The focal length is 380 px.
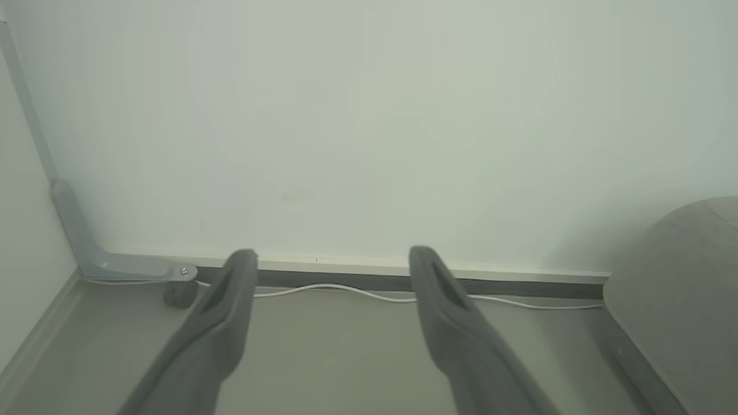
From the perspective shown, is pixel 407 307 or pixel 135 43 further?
pixel 407 307

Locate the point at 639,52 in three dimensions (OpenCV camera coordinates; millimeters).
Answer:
(398, -228, 588)

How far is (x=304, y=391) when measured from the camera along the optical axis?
0.584 m

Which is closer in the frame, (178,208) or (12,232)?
(12,232)

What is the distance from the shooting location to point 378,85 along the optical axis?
0.580 metres

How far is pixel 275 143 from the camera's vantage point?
0.614 meters

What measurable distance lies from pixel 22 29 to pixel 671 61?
93.2 cm

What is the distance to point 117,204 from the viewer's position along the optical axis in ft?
2.118

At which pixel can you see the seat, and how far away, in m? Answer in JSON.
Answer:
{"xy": [736, 307], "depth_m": 0.477}

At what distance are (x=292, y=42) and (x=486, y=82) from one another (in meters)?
0.291

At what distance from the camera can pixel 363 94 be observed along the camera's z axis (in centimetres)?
58.6

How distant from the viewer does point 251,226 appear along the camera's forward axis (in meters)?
0.699

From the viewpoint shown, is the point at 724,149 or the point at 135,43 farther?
the point at 724,149

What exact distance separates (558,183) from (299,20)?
51.3cm

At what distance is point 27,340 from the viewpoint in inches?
20.36

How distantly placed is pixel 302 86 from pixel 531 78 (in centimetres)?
34.2

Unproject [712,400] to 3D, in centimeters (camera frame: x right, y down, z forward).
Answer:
(44.1, 24.7, 48.2)

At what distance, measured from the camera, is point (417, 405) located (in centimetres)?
59.2
